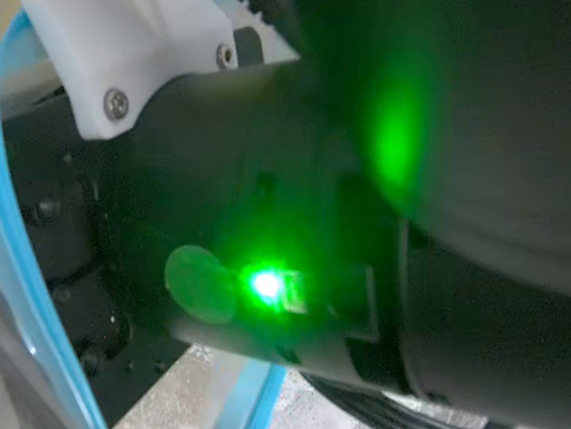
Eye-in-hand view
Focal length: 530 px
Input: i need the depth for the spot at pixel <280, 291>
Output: ~89 mm.
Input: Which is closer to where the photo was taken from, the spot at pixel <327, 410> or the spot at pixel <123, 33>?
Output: The spot at pixel <123, 33>.
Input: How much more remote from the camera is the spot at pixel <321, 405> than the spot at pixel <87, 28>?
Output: ~139 mm.
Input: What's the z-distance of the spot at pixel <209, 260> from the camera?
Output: ~94 mm.
